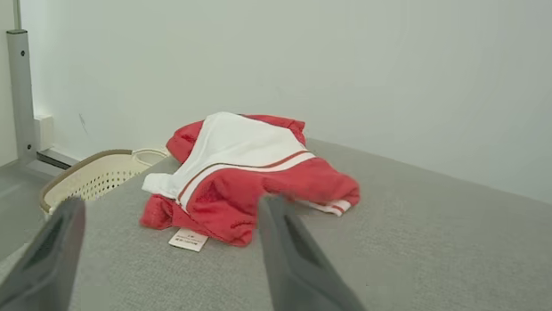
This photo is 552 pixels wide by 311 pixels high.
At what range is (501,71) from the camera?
70.6 cm

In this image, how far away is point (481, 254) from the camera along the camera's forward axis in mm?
382

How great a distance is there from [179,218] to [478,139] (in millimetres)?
549

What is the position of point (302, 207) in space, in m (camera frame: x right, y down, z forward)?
(0.023, 0.047, 0.406)

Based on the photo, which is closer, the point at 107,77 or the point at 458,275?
the point at 458,275

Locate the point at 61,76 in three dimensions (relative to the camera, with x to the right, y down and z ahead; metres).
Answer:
(-0.501, -0.195, 0.956)

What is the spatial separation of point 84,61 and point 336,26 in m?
0.54

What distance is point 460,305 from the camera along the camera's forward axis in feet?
1.04

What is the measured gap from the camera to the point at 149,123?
915 millimetres

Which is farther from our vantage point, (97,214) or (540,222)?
(540,222)

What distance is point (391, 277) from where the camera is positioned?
0.33m

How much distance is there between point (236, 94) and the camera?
2.738 feet

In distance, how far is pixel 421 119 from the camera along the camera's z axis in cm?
75.4

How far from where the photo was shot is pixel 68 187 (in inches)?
32.03

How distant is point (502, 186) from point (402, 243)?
43.6 cm

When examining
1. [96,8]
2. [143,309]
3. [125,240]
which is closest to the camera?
[143,309]

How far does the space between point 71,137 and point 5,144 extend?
0.16 m

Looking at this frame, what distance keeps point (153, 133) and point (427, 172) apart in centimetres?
57.9

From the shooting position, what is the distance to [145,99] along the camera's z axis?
900 millimetres

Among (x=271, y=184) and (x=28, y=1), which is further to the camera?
(x=28, y=1)

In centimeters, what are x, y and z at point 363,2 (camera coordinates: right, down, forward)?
(12.8, -23.4, 73.4)

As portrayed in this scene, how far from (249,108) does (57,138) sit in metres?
0.53

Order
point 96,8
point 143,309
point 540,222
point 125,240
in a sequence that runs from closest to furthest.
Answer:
point 143,309, point 125,240, point 540,222, point 96,8
